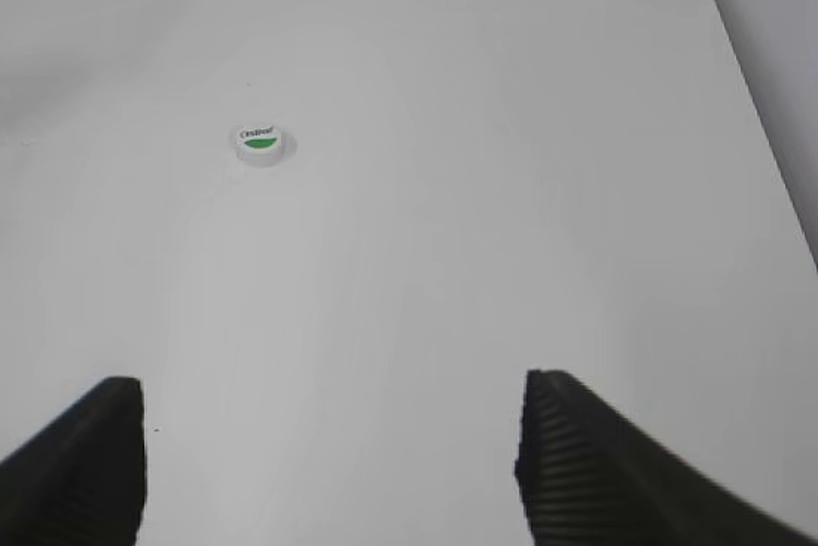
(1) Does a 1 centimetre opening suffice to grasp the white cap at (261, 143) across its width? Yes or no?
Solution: No.
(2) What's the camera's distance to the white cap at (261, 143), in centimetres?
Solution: About 46.2 centimetres.
